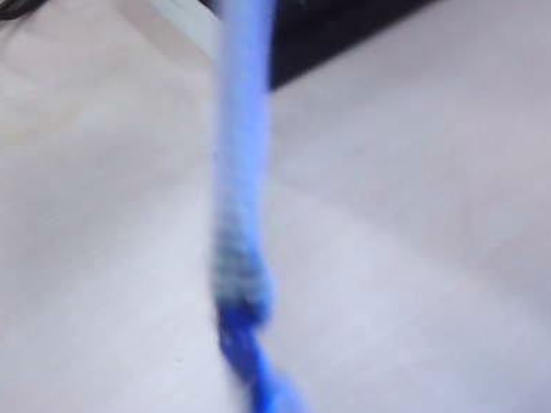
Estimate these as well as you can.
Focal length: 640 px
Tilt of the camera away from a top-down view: 38 degrees
